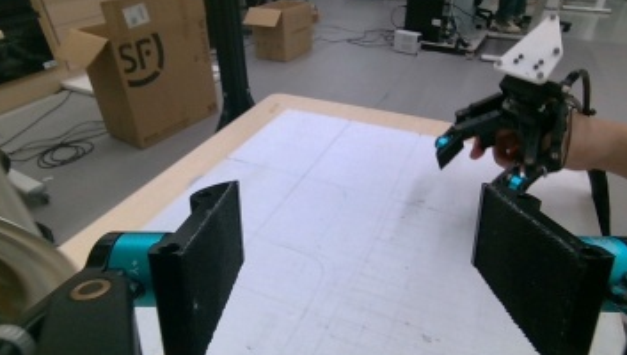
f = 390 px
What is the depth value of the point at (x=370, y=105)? 2.31 m
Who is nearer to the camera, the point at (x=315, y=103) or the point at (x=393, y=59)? the point at (x=315, y=103)
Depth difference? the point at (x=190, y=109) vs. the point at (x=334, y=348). 1.73 m
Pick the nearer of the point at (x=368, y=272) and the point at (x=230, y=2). the point at (x=368, y=272)
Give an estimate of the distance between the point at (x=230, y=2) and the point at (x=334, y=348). 1.30 m
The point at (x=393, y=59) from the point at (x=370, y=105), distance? 0.93 m
